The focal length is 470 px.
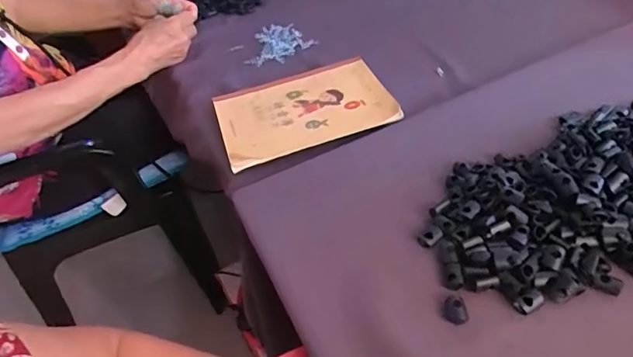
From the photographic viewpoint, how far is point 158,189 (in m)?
0.807

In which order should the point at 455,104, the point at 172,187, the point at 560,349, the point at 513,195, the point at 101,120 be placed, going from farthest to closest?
the point at 172,187 → the point at 101,120 → the point at 455,104 → the point at 513,195 → the point at 560,349

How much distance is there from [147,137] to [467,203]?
1.789ft

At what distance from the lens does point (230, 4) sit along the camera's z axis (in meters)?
0.839

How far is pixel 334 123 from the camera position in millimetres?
560

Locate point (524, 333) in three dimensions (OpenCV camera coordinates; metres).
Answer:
(0.150, 0.112, 0.339)

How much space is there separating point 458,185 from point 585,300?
14.3 cm

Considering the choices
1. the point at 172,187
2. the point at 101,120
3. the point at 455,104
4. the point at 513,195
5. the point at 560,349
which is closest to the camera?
the point at 560,349

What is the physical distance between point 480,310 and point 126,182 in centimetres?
61.8

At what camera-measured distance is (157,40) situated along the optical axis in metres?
0.706

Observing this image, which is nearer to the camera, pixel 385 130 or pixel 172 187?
pixel 385 130

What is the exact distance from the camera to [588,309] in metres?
0.346

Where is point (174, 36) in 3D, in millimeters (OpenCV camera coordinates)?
(-217, -217, 715)

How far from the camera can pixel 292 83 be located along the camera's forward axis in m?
0.633

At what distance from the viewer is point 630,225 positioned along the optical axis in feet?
1.232

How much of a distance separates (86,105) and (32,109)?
6.7cm

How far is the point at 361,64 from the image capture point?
0.648 metres

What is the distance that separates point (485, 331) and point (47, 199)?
696mm

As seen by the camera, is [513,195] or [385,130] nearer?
[513,195]

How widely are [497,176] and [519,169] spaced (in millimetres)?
29

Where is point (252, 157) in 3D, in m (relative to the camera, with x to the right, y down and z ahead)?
(-0.072, -0.024, 0.524)

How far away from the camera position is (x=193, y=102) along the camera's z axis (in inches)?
24.88

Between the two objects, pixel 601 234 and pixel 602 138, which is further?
pixel 602 138
